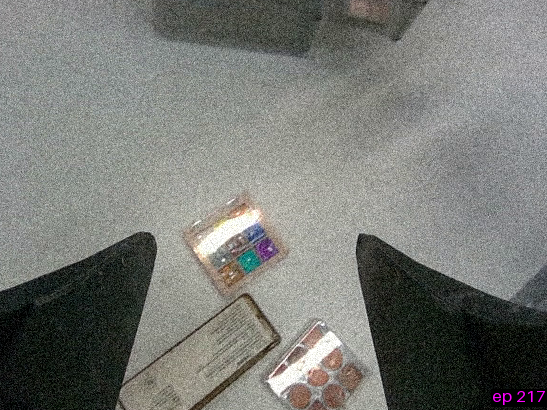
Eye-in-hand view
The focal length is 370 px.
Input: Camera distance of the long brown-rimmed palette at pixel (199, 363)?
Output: 11.7 inches
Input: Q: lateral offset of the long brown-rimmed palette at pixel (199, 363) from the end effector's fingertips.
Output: 1.9 inches to the left
